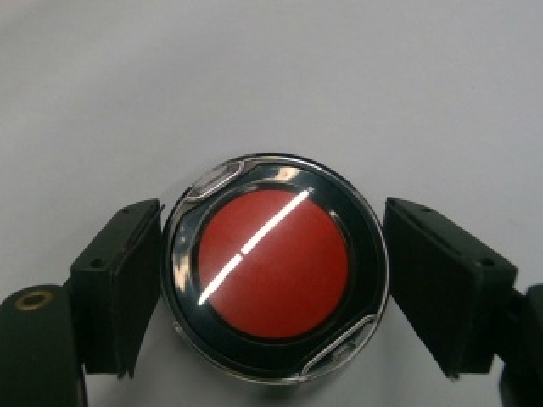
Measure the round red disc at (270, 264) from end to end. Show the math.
Actual size ≈ 3.3 cm
Edge pixels: (197, 264), (347, 264)
Apparent size = 347 − 197 = 150 px
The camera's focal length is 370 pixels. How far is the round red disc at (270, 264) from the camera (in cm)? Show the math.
Distance from the camera = focal length × actual size / apparent size = 370 × 3.3 / 150 = 8.1 cm
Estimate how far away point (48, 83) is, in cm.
13.0
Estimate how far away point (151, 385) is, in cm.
9.7
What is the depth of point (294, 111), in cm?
12.7
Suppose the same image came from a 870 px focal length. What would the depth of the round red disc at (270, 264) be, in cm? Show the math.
Distance from the camera = focal length × actual size / apparent size = 870 × 3.3 / 150 = 19.1 cm
